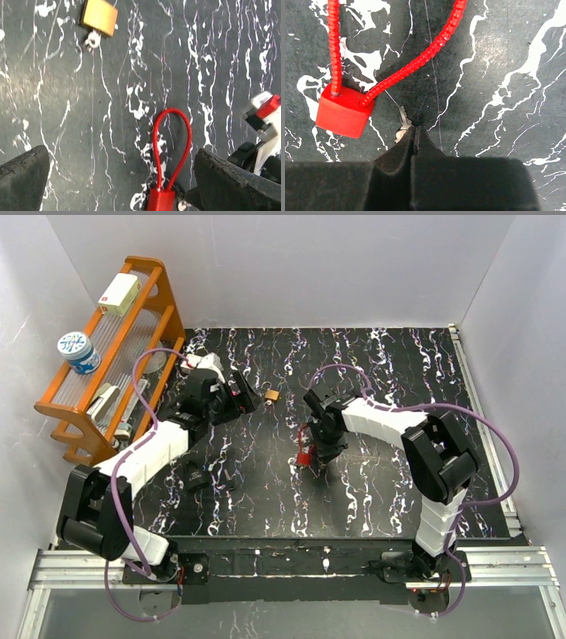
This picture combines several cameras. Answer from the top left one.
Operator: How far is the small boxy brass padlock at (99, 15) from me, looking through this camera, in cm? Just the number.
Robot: 26.6
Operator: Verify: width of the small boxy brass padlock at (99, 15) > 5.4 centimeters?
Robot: No
